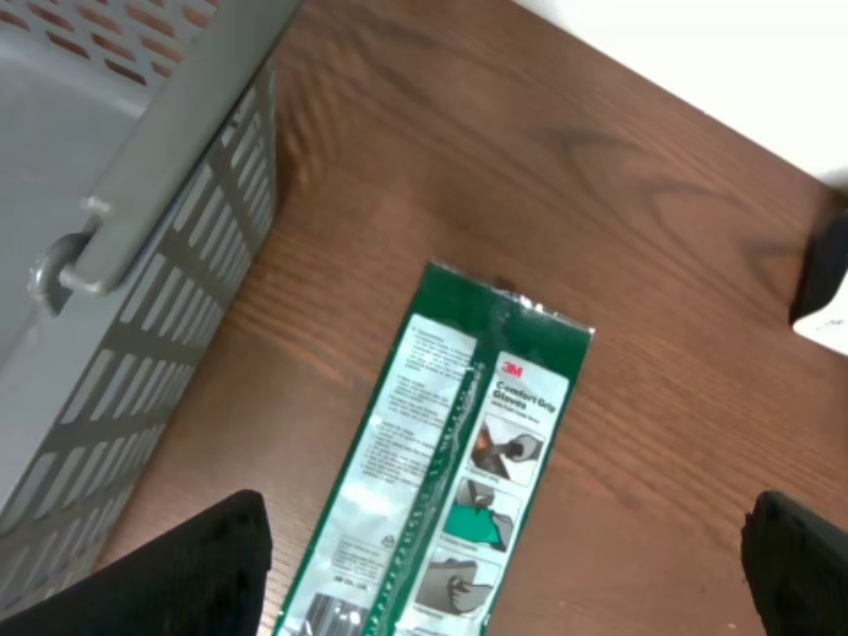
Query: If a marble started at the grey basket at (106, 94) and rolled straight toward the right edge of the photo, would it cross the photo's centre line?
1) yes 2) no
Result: 1
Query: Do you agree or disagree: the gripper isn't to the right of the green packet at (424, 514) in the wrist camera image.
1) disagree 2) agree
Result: 1
